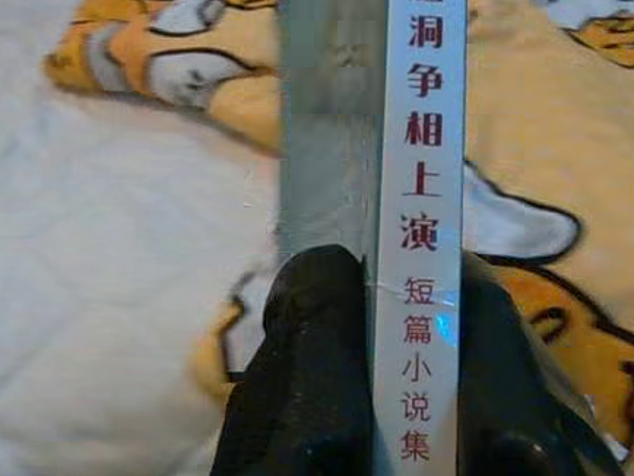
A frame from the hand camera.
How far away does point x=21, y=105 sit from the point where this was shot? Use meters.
~0.607 m
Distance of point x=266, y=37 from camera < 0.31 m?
no
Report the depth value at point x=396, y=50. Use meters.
~0.072 m
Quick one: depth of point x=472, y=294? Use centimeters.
~7.6 cm
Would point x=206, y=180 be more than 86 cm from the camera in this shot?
no
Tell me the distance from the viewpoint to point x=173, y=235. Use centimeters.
~42.7 cm
